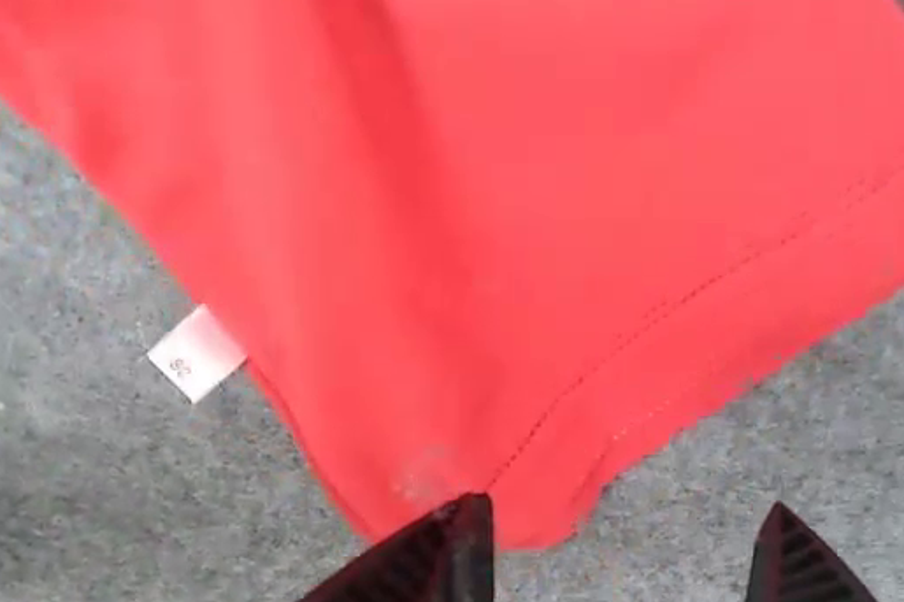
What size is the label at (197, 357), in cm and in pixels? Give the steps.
Real size ≈ 1.6 cm
Opposite edges: (173, 329), (220, 383)
Size in the image = sqrt((220 - 173)^2 + (383 - 329)^2) = 72 px
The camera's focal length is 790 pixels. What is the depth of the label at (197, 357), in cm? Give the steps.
Depth = focal length * real size / size in the image = 790 * 1.6 / 72 = 17.6 cm
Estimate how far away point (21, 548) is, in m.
0.21
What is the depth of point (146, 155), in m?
0.17
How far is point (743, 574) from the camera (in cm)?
21.7
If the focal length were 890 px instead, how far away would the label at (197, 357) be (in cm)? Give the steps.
Depth = focal length * real size / size in the image = 890 * 1.6 / 72 = 19.8 cm
